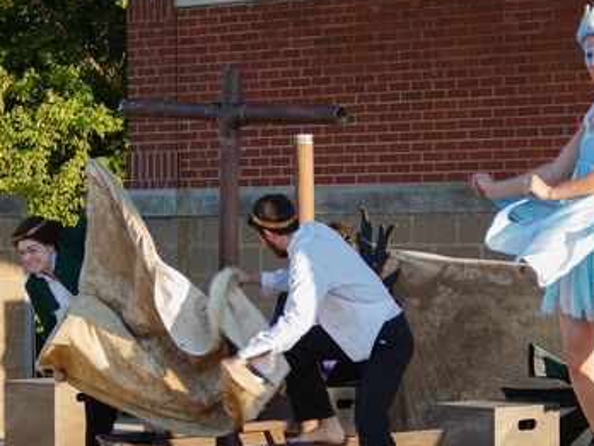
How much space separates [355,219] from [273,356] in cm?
588

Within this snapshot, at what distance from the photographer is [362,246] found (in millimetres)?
11246

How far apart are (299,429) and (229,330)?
2.91 ft

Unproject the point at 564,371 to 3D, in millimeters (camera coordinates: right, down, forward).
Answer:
(1415, 788, 9806)

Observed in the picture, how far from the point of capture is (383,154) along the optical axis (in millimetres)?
14013

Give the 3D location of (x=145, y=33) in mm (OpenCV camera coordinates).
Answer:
(-1240, -1558, 15355)

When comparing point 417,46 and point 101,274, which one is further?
point 417,46

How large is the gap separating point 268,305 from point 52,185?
441 inches

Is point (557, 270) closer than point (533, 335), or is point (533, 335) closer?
point (557, 270)

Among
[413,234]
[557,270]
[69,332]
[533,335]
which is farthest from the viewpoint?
[413,234]

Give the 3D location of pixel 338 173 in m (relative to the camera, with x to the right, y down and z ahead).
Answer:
(0.32, -0.38, 14.20)

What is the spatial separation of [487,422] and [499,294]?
6.31 feet

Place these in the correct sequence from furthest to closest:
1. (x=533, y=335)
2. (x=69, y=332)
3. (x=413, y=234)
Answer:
(x=413, y=234) → (x=533, y=335) → (x=69, y=332)

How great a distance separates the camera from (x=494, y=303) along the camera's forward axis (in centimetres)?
1109

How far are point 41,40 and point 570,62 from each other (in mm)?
13983

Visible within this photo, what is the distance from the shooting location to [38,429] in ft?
39.9

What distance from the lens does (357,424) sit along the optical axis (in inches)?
319

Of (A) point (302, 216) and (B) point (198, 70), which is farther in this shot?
(B) point (198, 70)

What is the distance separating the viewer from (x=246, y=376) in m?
8.17

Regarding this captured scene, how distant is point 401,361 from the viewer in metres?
8.08

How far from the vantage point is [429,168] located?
1378 centimetres

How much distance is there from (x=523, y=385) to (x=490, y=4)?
142 inches

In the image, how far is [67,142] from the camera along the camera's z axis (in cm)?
2506
